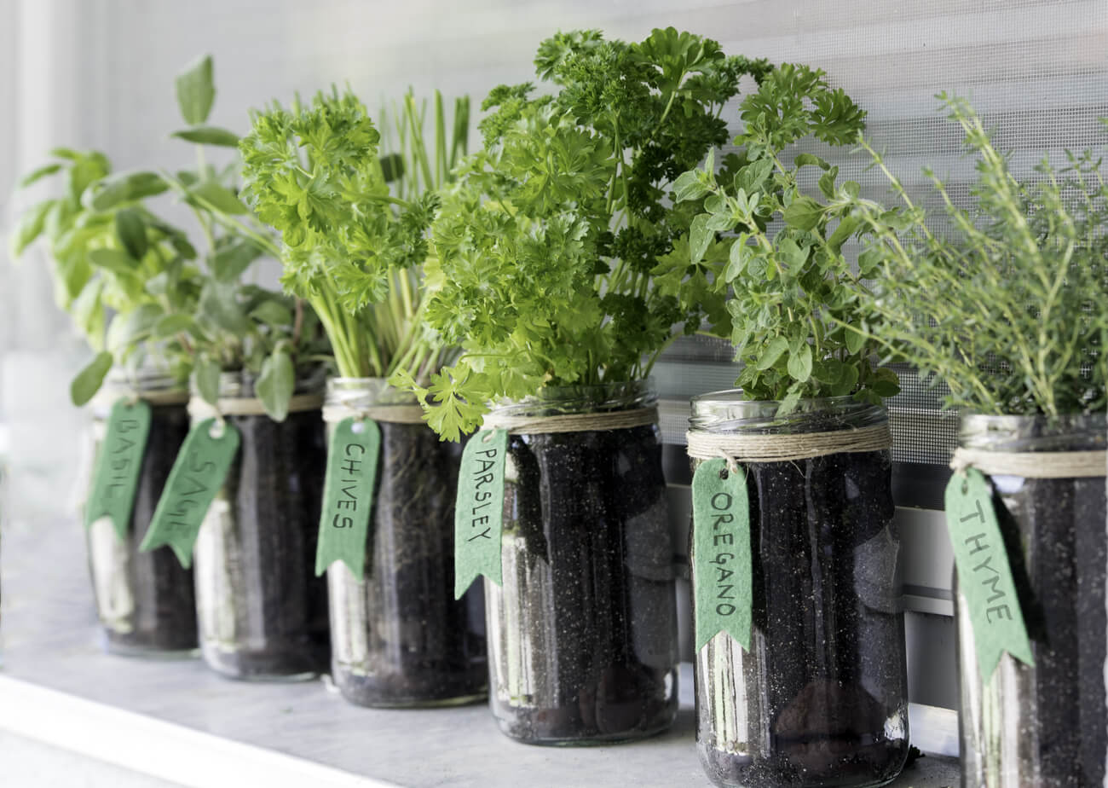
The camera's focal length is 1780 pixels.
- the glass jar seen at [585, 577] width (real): 3.5 inches
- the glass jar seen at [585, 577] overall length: 6.7 inches
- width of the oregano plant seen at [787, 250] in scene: 3.2 inches
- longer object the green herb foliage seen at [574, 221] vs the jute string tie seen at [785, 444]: the green herb foliage
